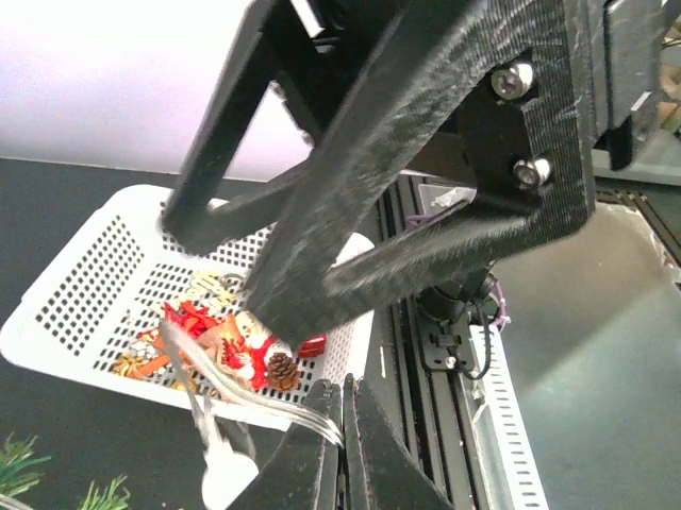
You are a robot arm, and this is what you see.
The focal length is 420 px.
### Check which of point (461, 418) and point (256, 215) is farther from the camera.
point (461, 418)

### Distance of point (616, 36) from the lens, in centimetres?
8.1

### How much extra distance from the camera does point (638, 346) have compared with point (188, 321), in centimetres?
10.7

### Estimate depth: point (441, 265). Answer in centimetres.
9.0

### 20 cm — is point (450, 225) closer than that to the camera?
Yes

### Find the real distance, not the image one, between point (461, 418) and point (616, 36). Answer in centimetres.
50.8

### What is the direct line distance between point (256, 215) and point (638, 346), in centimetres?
70.7

